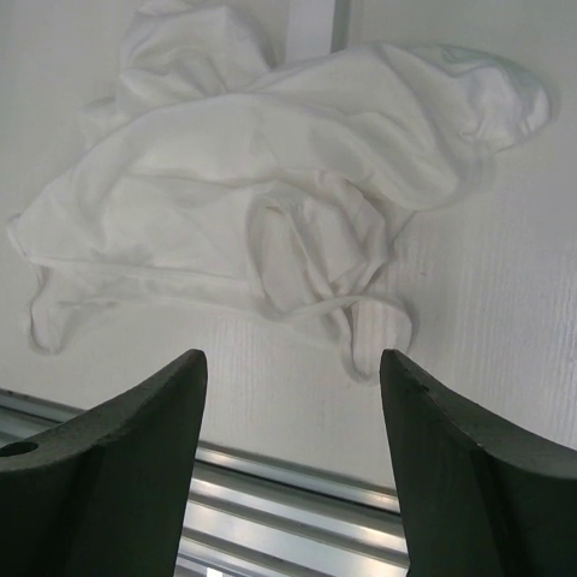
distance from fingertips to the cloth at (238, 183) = 17.6 cm
